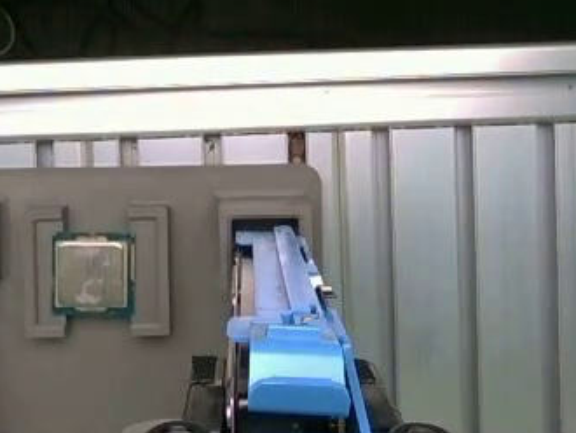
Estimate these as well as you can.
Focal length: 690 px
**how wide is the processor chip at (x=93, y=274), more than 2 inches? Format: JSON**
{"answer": false}

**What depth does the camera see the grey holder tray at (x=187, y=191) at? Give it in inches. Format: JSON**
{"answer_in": 12.6}

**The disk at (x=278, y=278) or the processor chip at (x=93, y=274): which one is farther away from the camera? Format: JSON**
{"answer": "processor chip"}

